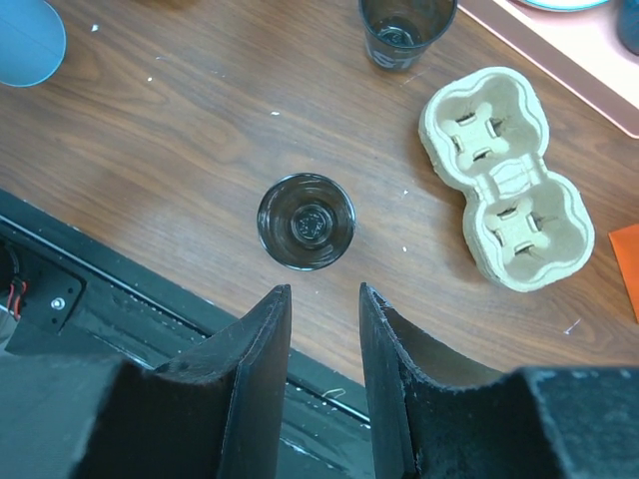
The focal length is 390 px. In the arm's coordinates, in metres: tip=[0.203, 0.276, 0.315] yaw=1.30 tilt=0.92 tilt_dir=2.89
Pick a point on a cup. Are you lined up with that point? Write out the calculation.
Cup: pixel (402, 27)
Spot straight below the gripper: (333, 272)
Offset right in the image: about 0.079 m
Offset up in the image: about 0.274 m
Image right, in the arm's axes = (cos(yaw), sin(yaw)) = (cos(1.30), sin(1.30)) = (0.267, 0.964)
Image up, in the arm's axes = (-sin(yaw), cos(yaw)) = (-0.964, 0.267)
Move = offset right * image right + offset up * image up = 0.079 * (0.267, 0.964) + 0.274 * (-0.964, 0.267) = (-0.243, 0.149) m
New position = tip + move = (0.203, 0.276) + (-0.243, 0.149) = (-0.040, 0.425) m
Distance to move = sqrt((-0.243)^2 + 0.149^2) = 0.285 m
Lined up (within 0.02 m)? 0.285 >= 0.02, so no
